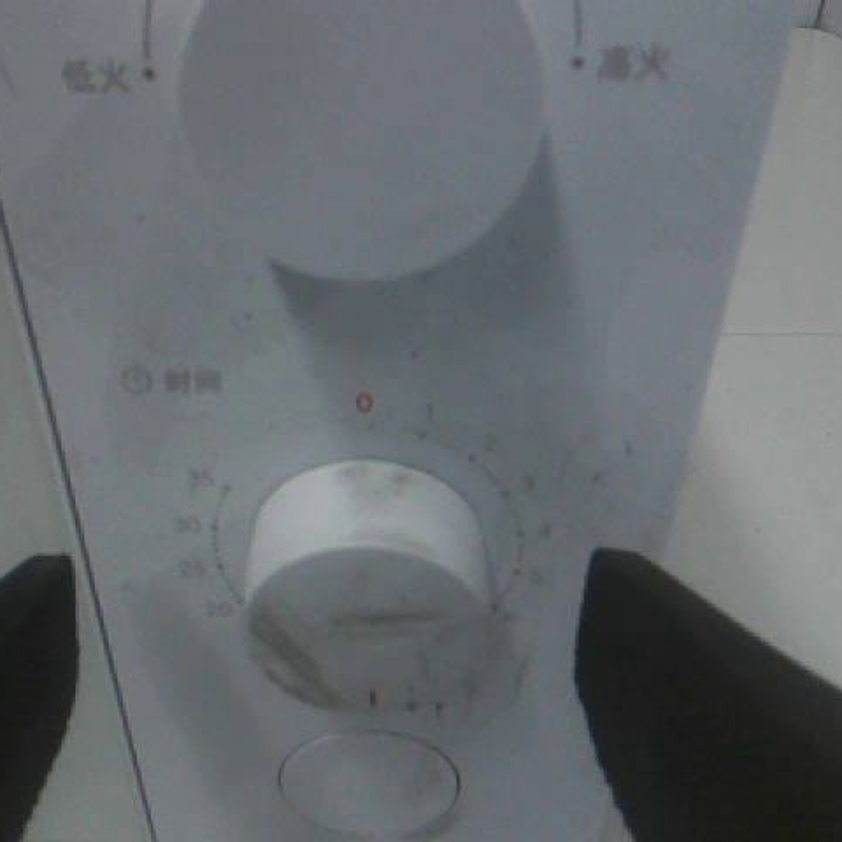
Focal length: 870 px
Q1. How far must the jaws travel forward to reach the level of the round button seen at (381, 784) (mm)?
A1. Approx. 32 mm.

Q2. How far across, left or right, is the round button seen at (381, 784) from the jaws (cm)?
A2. 1.1 cm right.

